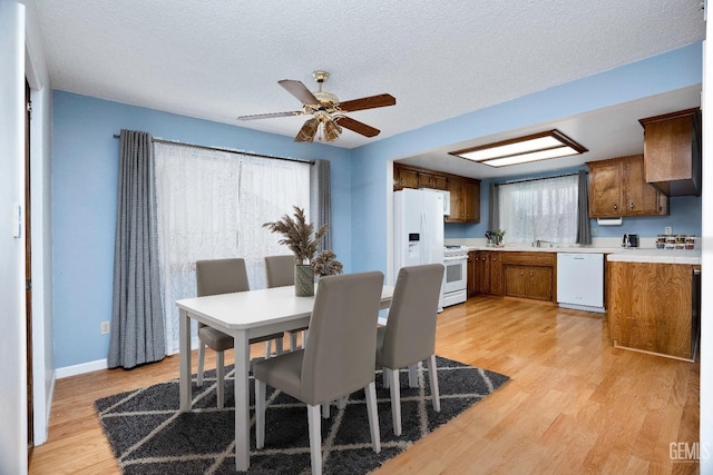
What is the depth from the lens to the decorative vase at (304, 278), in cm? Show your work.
Edge pixels: (304, 264), (304, 297)
Actual span across the line of sight ≈ 22.8 cm
Span in the image = 297 - 264 = 33 px
Focal length ≈ 360 px
Depth = focal length · actual span / span in the image = 360 · 22.8 / 33 = 248.7 cm
